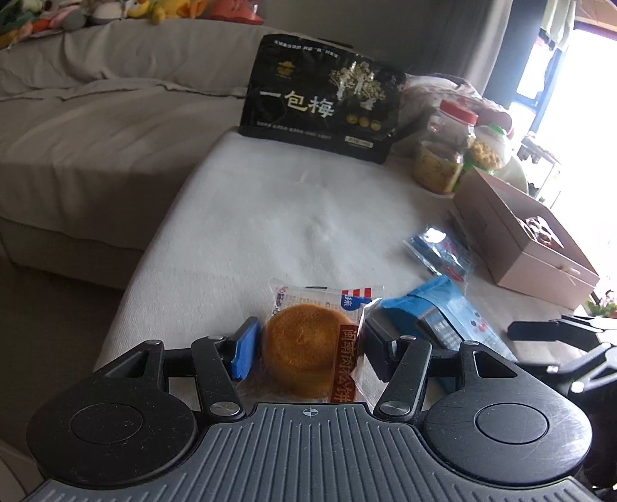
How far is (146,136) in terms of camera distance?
0.483m

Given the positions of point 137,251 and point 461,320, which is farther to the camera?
point 137,251

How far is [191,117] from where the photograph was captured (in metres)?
0.578

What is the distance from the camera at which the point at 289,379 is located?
120 mm

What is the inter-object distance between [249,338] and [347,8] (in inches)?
50.34

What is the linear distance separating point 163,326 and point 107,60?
1.157 m

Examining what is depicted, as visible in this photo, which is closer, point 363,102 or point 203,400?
point 203,400

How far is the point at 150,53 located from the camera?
723 millimetres

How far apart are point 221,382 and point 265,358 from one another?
56 mm

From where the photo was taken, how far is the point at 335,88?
1.243 feet

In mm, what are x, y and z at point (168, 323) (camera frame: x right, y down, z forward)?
(-83, 41, 152)

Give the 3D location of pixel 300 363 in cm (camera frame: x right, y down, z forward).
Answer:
(-0.4, 4.8, 12.1)

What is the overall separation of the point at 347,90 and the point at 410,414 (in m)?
0.434

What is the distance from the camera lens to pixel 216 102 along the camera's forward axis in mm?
716

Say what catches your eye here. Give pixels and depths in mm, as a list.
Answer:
- wrapped round cake (304, 353): 123 mm
- pink box (540, 247): 237 mm

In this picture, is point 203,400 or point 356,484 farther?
point 203,400

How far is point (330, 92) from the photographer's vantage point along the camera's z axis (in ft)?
1.248

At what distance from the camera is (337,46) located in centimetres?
85.4
